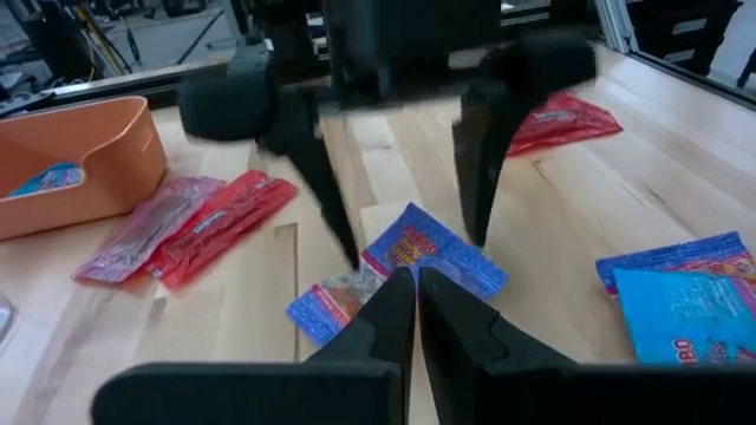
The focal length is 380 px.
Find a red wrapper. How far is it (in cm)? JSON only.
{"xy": [248, 201], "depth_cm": 27.8}
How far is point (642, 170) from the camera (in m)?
0.258
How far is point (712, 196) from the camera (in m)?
0.231
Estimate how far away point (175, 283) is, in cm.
23.3
